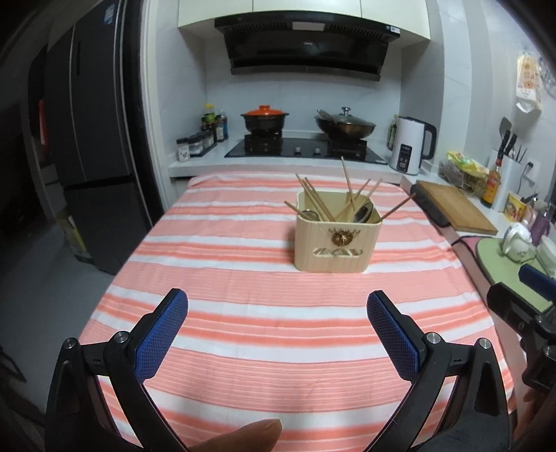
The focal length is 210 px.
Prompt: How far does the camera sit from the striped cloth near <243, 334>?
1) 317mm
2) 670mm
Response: 1) 317mm

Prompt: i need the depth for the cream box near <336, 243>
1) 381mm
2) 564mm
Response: 1) 381mm

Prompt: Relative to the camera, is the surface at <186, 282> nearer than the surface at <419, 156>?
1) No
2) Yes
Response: 2) Yes

